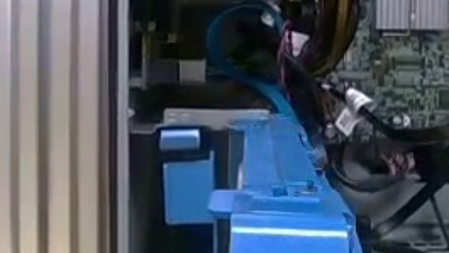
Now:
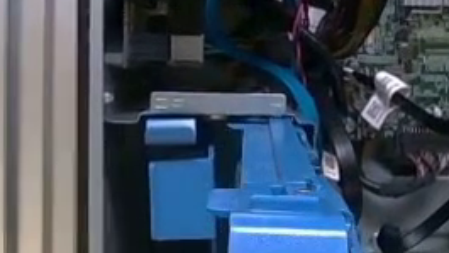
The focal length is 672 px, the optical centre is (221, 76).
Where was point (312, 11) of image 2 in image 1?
[296, 36]
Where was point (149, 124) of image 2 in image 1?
[163, 134]
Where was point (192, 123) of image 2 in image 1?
[196, 132]
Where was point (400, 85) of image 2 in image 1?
[366, 100]
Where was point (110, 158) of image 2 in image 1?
[133, 161]
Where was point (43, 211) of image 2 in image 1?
[70, 206]
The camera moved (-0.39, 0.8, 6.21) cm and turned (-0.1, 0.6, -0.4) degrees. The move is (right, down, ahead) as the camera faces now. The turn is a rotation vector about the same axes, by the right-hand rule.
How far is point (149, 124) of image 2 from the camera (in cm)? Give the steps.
Match in image 1: (163, 134)
Lens distortion: small
Without the rotation = (163, 134) rotated by (0.1, -0.6, 0.4) degrees = (156, 132)
Parallax in y = 132 - 124 = 8 px, too small to triangulate
Estimated depth ≈ 21.5 cm
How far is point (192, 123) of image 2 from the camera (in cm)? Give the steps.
Match in image 1: (196, 132)
Lens distortion: small
Without the rotation = (196, 132) rotated by (0.1, -0.6, 0.4) degrees = (189, 131)
Parallax in y = 131 - 123 = 8 px, too small to triangulate
Estimated depth ≈ 21.5 cm
